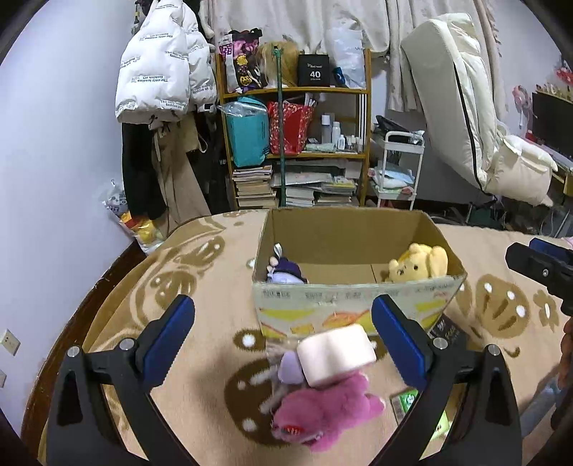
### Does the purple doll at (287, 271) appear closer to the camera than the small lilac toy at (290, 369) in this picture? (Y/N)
N

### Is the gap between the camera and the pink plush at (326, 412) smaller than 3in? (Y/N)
N

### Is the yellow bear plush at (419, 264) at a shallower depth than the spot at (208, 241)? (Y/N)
Y

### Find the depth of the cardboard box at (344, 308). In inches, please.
The cardboard box at (344, 308) sits about 8.5in away.

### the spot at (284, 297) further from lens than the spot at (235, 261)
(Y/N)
N

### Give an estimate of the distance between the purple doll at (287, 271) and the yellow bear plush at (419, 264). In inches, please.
I'd say 6.9in.

